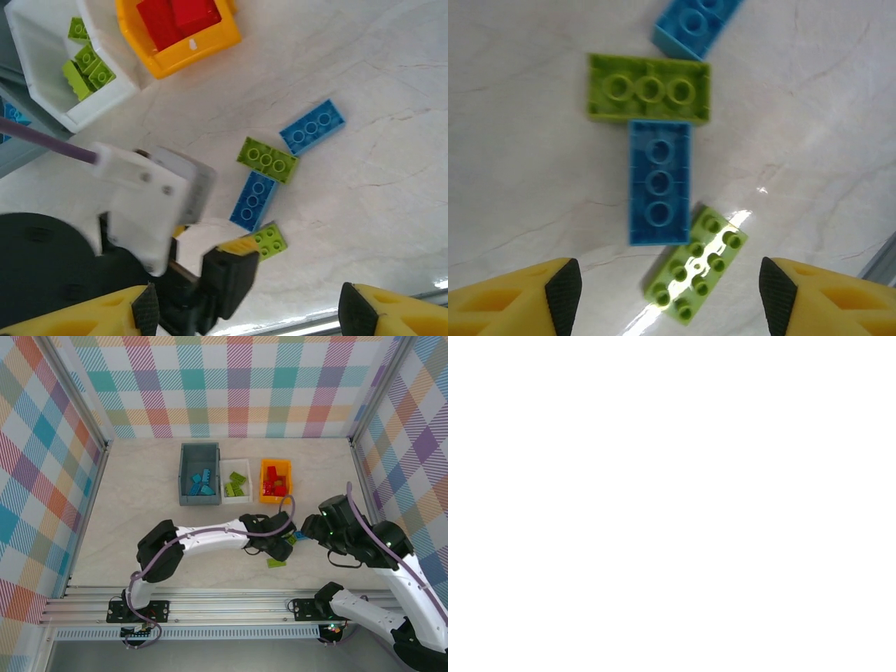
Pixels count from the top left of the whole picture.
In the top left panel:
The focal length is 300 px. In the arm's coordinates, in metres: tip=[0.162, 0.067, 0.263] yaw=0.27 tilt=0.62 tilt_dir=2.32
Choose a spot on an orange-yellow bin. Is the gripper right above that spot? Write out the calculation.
Orange-yellow bin: at (165, 65)
Where the gripper would land: (318, 235)
Error right in the picture ≈ -0.171 m
Error up in the picture ≈ 0.204 m
Picture right, in the arm's axes = (cos(yaw), sin(yaw)) = (cos(0.27), sin(0.27)) = (0.964, 0.267)
Picture up, in the arm's axes = (-sin(yaw), cos(yaw)) = (-0.267, 0.964)
Move = error right * picture right + error up * picture up = -0.171 * (0.964, 0.267) + 0.204 * (-0.267, 0.964) = (-0.219, 0.151) m
Goal = tip + move = (0.162, 0.067) + (-0.219, 0.151) = (-0.057, 0.218) m
Length of the move = sqrt((-0.219)^2 + 0.151^2) = 0.266 m
Lined up (within 0.02 m)? 0.266 >= 0.02, so no
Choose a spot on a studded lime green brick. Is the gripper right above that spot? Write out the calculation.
Studded lime green brick: at (267, 240)
Where the gripper would land: (318, 235)
Error right in the picture ≈ -0.056 m
Error up in the picture ≈ -0.007 m
Picture right, in the arm's axes = (cos(yaw), sin(yaw)) = (cos(0.27), sin(0.27)) = (0.964, 0.267)
Picture up, in the arm's axes = (-sin(yaw), cos(yaw)) = (-0.267, 0.964)
Move = error right * picture right + error up * picture up = -0.056 * (0.964, 0.267) + (-0.007) * (-0.267, 0.964) = (-0.052, -0.022) m
Goal = tip + move = (0.162, 0.067) + (-0.052, -0.022) = (0.110, 0.045) m
Length of the move = sqrt((-0.052)^2 + (-0.022)^2) = 0.056 m
Lined up (within 0.02 m)? 0.056 >= 0.02, so no
